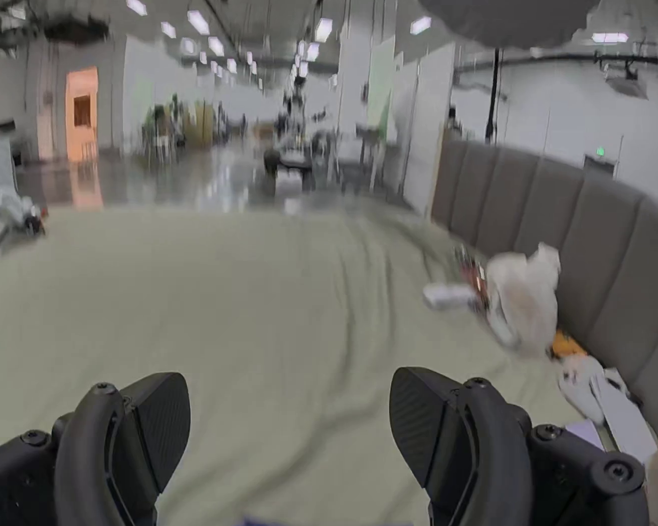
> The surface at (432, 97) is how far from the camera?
About 252.5 cm.
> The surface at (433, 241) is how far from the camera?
About 89.3 cm.
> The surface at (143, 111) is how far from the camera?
About 525.8 cm.
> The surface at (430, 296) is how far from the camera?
About 58.9 cm.
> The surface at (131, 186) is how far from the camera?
About 310.0 cm.
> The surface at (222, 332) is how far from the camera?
About 43.0 cm.
